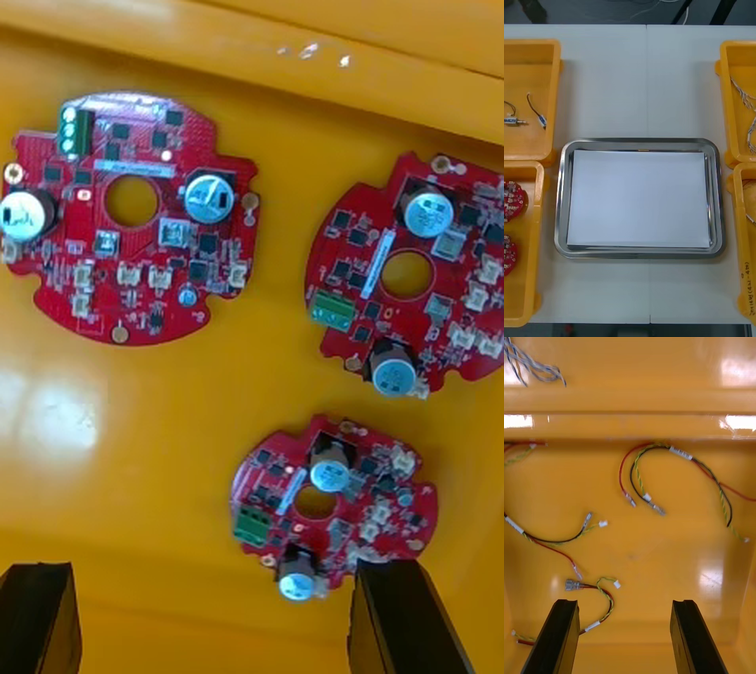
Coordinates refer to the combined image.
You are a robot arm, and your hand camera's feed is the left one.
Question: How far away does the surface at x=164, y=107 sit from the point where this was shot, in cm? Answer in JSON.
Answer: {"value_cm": 20.7}

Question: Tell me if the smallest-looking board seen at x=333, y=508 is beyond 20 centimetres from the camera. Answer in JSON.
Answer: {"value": true}

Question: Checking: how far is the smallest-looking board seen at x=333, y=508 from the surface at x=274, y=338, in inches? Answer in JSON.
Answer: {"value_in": 3.5}

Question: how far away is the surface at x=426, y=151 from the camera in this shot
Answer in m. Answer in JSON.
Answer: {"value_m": 0.218}

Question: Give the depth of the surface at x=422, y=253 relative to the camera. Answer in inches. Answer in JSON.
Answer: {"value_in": 9.1}

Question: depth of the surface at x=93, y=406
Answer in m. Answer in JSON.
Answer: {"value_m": 0.267}

